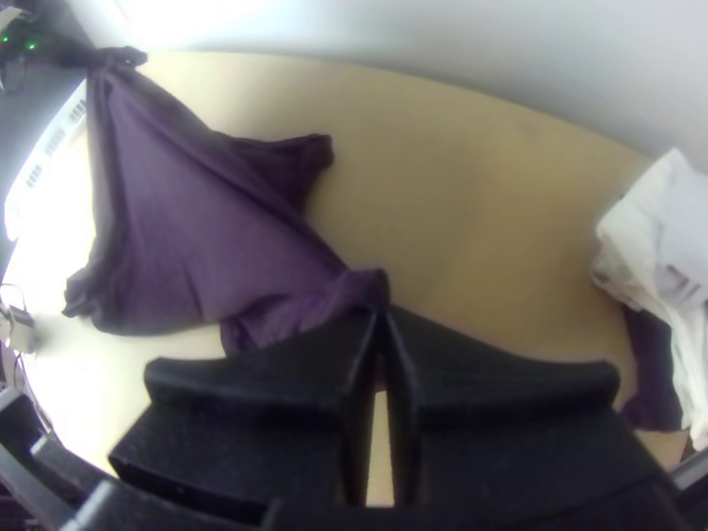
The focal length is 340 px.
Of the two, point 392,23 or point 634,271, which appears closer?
point 634,271

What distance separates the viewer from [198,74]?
0.523 metres

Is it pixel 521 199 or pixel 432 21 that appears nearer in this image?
pixel 521 199

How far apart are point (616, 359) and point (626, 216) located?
0.478 feet

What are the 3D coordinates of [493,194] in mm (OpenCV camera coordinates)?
(151, -76, 340)

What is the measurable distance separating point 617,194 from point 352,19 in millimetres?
498

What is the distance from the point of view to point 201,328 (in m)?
0.329

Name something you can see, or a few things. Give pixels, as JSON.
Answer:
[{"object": "t-shirt", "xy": [206, 235]}]

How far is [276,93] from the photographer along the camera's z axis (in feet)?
1.487

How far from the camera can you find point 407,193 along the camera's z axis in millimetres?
358

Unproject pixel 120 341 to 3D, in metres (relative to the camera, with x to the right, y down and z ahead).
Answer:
(-0.308, 0.109, 0.360)

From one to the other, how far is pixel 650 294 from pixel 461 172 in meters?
0.243

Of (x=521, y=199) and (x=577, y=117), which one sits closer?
(x=521, y=199)

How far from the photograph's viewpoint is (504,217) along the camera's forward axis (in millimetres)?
329

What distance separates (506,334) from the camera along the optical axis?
0.954 ft

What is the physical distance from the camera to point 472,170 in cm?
35.4

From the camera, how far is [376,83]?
0.427 metres

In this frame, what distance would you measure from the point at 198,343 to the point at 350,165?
0.264 meters
